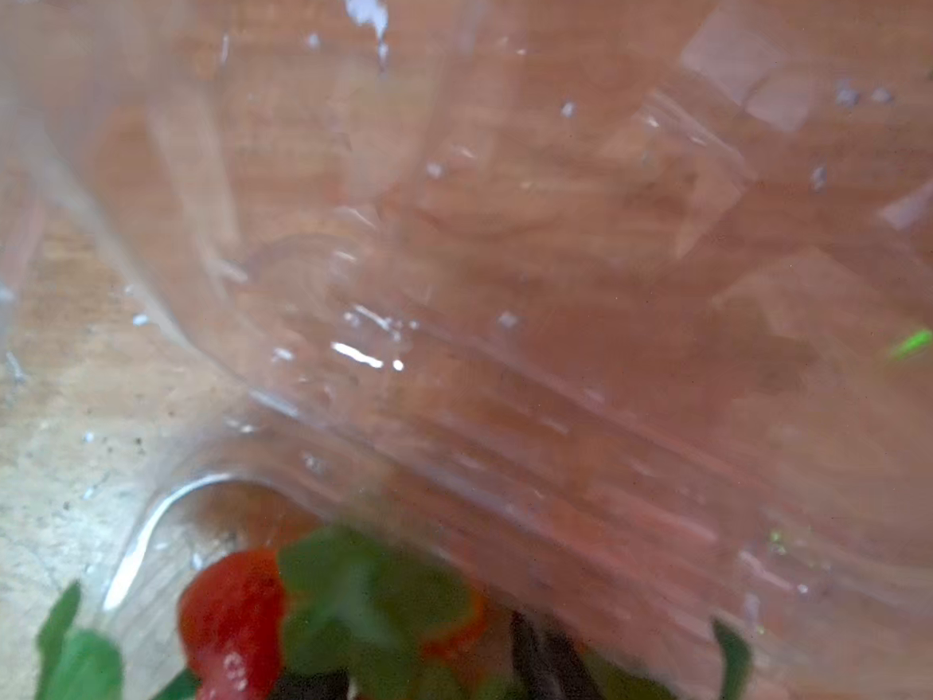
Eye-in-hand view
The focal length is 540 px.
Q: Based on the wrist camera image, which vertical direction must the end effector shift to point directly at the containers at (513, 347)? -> up
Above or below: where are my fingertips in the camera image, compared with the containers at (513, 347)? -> below
